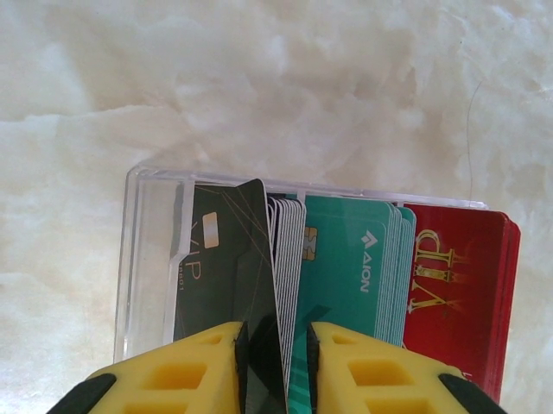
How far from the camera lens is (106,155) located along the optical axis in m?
0.129

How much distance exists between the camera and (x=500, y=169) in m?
0.209

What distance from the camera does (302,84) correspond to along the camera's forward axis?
0.157 meters

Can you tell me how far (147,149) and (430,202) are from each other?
0.492 ft

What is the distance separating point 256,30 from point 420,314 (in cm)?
13.1

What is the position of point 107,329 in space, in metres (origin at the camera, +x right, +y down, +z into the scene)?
(-0.067, 0.047, 0.134)

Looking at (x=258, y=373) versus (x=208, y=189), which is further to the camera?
(x=208, y=189)

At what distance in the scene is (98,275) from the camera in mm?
131

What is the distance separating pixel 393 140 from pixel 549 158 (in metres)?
0.131

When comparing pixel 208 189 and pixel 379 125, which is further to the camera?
pixel 379 125

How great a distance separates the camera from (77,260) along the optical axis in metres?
0.128

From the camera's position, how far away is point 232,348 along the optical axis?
0.074m

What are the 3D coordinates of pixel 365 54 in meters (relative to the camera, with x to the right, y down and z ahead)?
(0.044, -0.078, 0.168)

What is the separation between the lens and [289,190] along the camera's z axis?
0.519ft

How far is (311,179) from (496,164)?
0.421ft

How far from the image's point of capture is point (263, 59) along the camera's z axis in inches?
5.88

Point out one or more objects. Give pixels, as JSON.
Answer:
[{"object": "clear box", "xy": [148, 260]}]

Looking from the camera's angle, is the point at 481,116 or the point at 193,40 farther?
the point at 481,116
